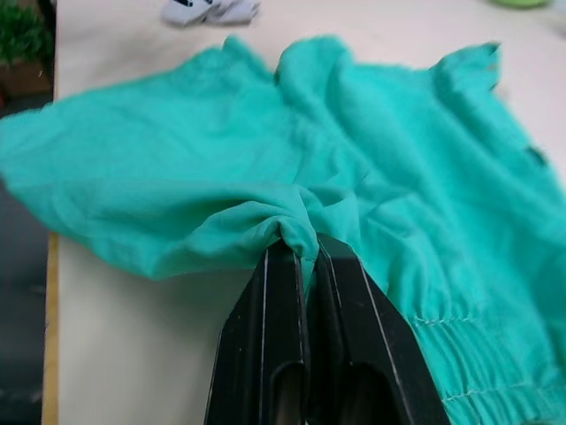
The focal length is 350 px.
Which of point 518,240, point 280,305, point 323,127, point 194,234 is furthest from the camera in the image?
point 323,127

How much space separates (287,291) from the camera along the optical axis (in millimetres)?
67

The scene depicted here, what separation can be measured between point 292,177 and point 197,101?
4.26 inches

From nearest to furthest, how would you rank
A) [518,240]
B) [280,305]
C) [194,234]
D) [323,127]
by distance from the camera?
[280,305], [194,234], [518,240], [323,127]

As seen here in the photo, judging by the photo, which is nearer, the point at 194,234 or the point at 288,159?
the point at 194,234

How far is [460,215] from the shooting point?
0.640ft

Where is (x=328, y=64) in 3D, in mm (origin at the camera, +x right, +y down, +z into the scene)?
(36, -119, 293)

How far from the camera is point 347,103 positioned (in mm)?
256

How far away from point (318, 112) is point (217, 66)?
0.099m

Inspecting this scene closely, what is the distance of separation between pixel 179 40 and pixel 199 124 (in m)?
0.207

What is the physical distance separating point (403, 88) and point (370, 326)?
10.24 inches

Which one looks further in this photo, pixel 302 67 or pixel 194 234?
pixel 302 67

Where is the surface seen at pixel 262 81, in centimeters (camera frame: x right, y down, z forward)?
(-1.9, -10.3, 28.9)

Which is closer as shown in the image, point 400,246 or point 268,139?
point 400,246

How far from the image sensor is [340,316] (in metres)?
0.063

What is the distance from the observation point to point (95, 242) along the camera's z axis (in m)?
0.140

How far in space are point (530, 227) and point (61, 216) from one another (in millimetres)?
223

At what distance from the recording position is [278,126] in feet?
0.828

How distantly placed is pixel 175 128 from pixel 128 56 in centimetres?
18.5

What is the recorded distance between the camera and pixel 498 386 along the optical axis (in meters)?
0.096

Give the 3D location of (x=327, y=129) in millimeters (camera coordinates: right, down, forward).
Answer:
(29, -52, 240)

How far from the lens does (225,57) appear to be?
0.298 meters

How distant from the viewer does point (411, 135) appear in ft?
0.799
